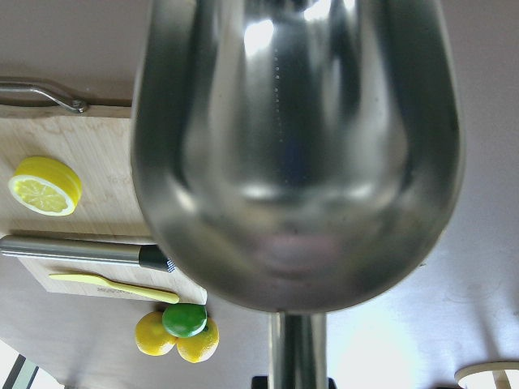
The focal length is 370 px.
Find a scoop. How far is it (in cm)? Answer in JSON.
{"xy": [298, 141], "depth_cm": 14.7}
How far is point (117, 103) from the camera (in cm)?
30.7
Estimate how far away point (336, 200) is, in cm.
14.5
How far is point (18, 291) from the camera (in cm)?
60.5
